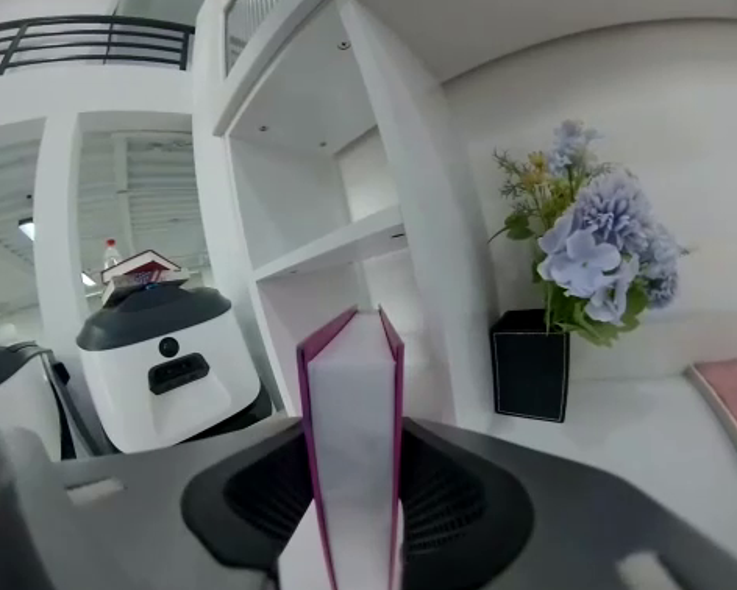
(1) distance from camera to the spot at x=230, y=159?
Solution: 318 mm.
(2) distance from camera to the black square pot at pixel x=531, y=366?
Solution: 240 mm.
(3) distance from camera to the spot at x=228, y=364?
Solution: 628 mm.
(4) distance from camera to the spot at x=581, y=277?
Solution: 124 mm.
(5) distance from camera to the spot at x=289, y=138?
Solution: 385 mm.
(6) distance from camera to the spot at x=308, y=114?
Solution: 338 mm.
